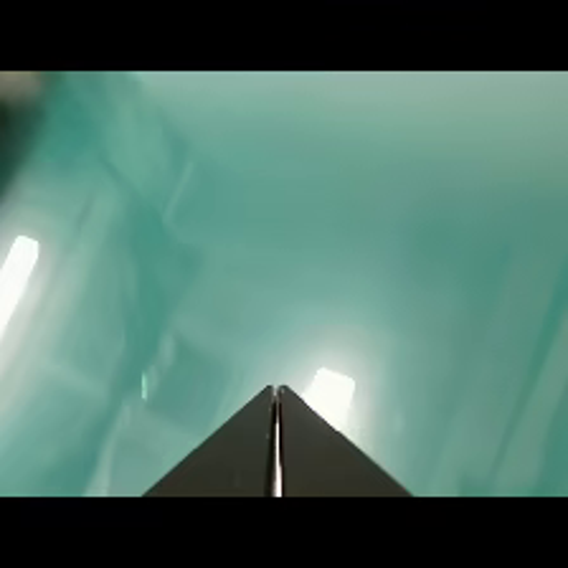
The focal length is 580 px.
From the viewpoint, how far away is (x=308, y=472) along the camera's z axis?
0.400 feet

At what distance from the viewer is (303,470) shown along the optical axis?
12.5 cm

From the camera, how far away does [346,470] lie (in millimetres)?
115

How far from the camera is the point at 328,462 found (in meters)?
0.118
